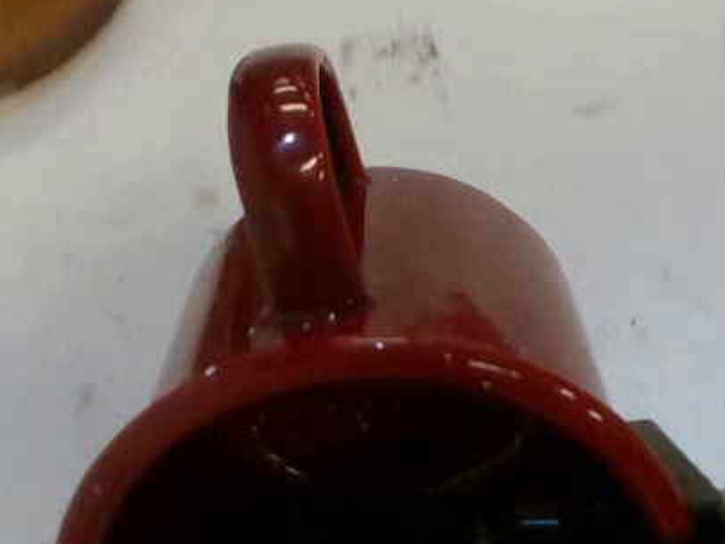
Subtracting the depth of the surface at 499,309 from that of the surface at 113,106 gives 250 mm.
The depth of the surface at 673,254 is 331 mm.
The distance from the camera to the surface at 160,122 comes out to 386 mm.
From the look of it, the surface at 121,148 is 386 mm from the camera.
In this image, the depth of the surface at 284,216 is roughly 131 mm.
